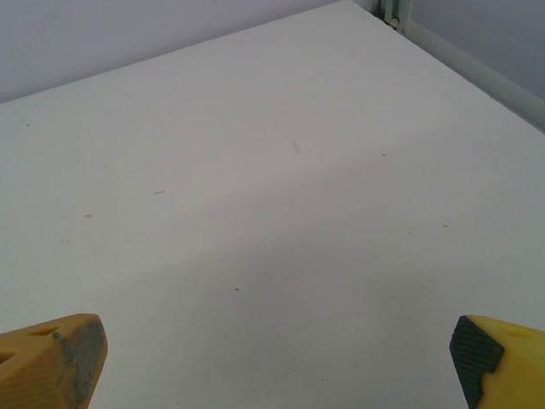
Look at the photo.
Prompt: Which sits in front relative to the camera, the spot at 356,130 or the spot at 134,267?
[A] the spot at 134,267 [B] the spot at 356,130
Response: A

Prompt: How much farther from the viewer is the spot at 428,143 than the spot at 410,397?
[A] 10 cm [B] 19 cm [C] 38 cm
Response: A

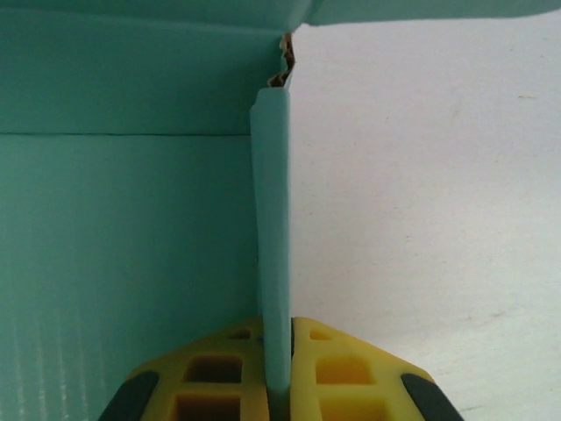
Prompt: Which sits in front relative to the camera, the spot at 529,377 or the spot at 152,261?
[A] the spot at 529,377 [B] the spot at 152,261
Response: B

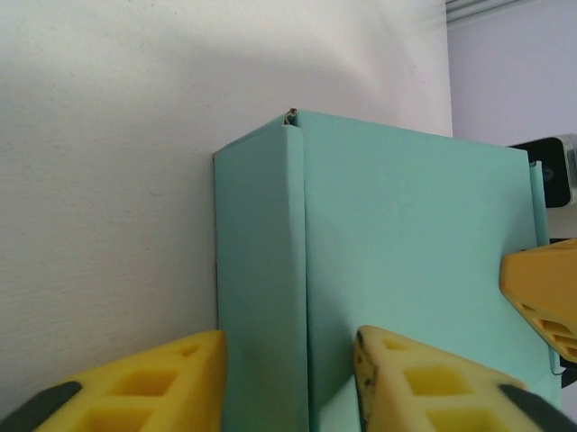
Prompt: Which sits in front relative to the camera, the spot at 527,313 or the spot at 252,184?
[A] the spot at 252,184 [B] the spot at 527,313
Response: A

